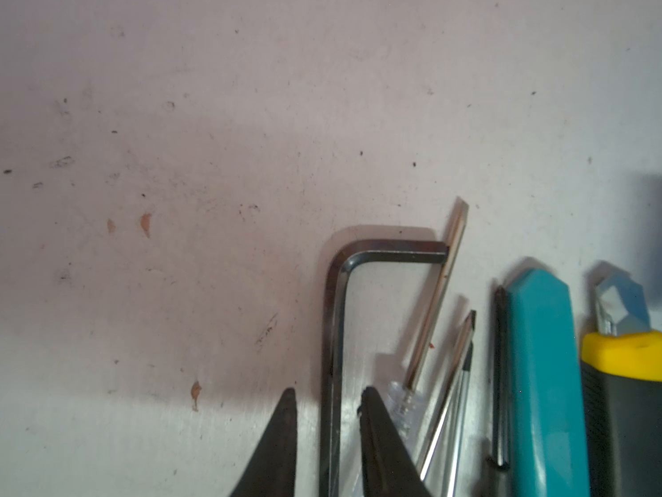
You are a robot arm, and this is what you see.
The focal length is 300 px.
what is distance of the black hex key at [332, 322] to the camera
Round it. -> Roughly 12 centimeters
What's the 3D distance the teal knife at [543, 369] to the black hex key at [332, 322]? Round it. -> Roughly 8 centimeters
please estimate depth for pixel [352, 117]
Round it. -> Roughly 11 centimeters
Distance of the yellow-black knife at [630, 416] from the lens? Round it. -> Roughly 12 centimeters
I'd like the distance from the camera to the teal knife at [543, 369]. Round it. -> Roughly 12 centimeters
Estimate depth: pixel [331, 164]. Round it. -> Roughly 11 centimeters
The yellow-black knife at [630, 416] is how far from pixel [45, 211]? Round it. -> Roughly 23 centimeters
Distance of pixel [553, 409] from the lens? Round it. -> Roughly 12 centimeters
